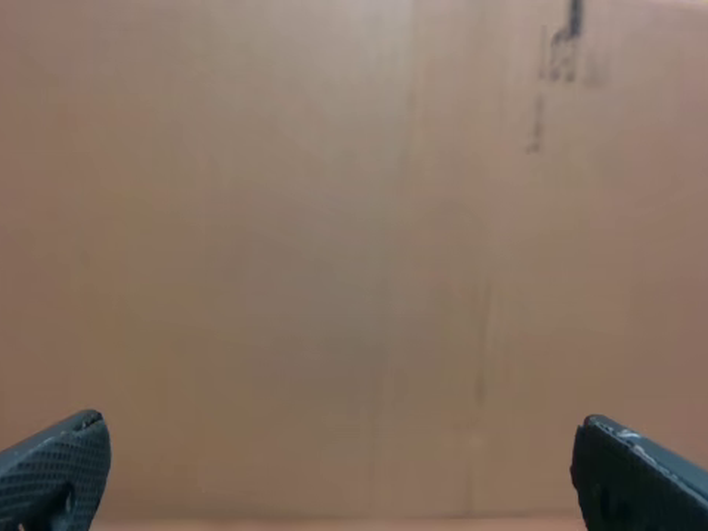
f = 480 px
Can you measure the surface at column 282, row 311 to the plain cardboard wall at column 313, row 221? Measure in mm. They're about 121 mm apart.
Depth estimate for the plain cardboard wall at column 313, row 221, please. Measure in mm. 609 mm.
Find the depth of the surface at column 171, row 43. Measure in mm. 577 mm or so.
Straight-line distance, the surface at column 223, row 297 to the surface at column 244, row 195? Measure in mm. Best guess: 130 mm.
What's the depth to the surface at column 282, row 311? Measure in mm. It's 610 mm away.
